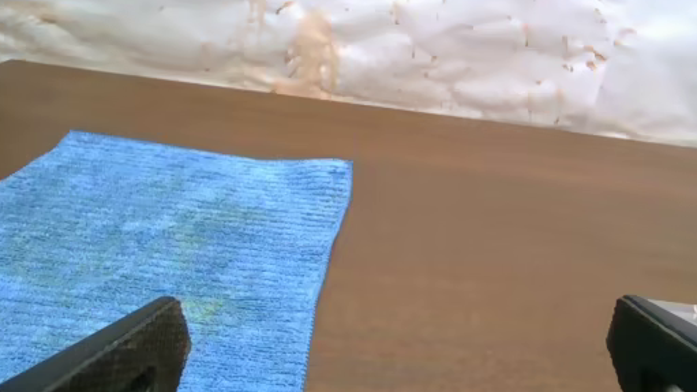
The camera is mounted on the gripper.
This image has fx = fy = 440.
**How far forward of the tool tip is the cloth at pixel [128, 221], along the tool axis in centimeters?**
21.5 cm

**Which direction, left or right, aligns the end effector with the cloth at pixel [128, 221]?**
left

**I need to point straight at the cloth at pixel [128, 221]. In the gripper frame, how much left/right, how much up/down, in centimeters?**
left by 22.7 cm / down by 13.1 cm

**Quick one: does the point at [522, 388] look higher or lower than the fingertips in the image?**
lower

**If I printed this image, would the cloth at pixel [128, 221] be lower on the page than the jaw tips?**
no

